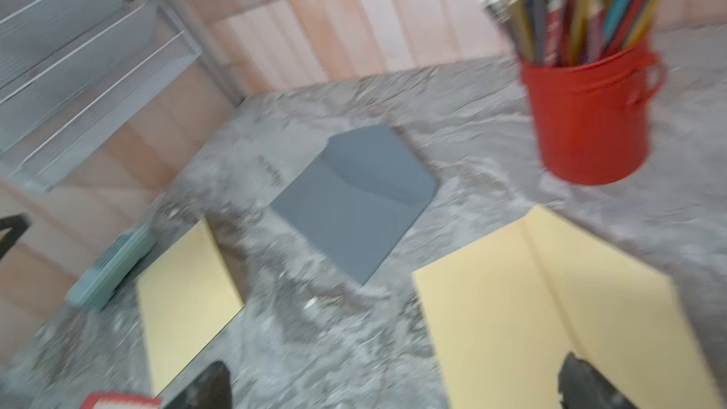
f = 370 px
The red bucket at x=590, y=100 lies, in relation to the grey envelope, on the right side of it in the image.
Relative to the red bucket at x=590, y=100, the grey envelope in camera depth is farther.
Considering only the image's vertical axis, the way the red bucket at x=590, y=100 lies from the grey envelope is up.
